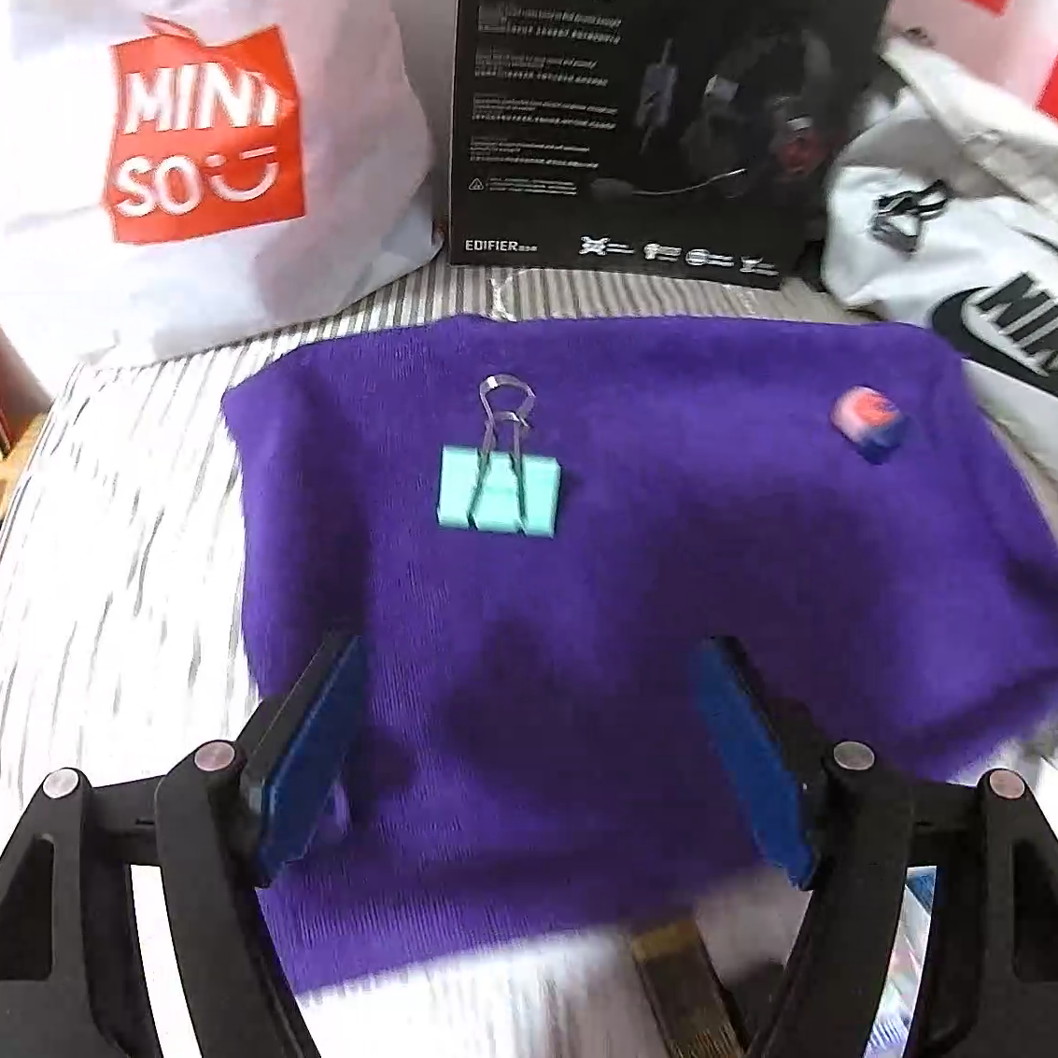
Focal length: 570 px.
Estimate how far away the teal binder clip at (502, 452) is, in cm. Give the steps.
Real size: about 3.9 cm
Edges: (444, 447), (553, 458)
Size in the image = sqrt((553 - 444)^2 + (458 - 447)^2) = 110 px
Distance from the camera = focal length * real size / size in the image = 570 * 3.9 / 110 = 20.2 cm
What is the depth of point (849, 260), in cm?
30.2
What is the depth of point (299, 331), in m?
0.269
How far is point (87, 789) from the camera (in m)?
0.061
